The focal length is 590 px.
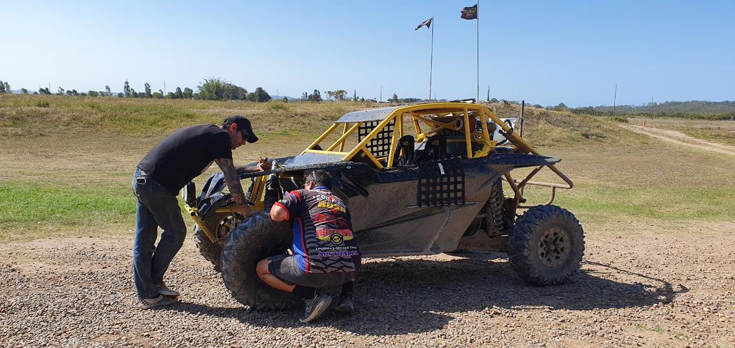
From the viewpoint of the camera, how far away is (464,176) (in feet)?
19.3

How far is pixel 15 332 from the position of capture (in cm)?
455

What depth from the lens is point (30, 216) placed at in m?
9.41

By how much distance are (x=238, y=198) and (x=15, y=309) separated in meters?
2.12

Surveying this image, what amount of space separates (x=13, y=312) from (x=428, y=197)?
12.3 ft

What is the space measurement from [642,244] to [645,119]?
73271 millimetres

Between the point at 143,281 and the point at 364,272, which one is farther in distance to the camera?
the point at 364,272

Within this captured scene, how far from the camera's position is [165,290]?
5316 mm

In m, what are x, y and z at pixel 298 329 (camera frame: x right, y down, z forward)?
(-0.53, 1.21, 4.61)

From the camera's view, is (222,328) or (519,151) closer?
(222,328)

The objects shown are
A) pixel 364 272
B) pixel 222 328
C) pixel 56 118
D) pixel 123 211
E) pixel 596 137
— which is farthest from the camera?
pixel 596 137

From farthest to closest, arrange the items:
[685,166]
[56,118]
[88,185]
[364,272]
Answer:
[56,118] → [685,166] → [88,185] → [364,272]

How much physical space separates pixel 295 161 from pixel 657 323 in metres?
3.69

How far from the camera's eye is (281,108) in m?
35.8

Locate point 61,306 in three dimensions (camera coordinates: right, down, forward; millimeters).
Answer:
(-2633, 1145, 5098)

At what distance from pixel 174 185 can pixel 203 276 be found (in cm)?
140

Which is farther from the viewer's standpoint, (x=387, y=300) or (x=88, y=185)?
(x=88, y=185)

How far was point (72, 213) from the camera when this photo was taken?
985cm

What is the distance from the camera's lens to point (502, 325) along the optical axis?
4.75 m

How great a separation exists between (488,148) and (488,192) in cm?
51

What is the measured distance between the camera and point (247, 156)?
22.4 m

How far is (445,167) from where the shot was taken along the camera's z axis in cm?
584

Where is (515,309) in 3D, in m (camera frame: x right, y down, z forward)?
(1.31, 1.19, 5.22)
